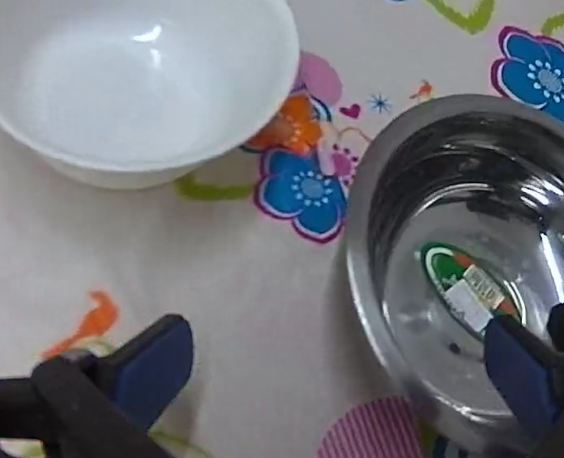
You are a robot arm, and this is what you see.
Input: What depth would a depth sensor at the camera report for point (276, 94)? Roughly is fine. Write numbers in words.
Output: Nineteen centimetres.
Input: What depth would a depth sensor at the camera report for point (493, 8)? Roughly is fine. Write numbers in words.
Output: Thirty-three centimetres.
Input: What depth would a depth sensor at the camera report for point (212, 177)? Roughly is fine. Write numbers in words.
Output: Twenty-three centimetres.
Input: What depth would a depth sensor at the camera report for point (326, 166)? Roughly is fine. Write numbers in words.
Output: Twenty-four centimetres.
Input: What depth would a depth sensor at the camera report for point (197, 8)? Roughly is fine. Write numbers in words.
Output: Twenty-three centimetres.
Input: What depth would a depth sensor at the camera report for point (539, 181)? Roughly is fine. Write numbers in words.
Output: Twenty-two centimetres.
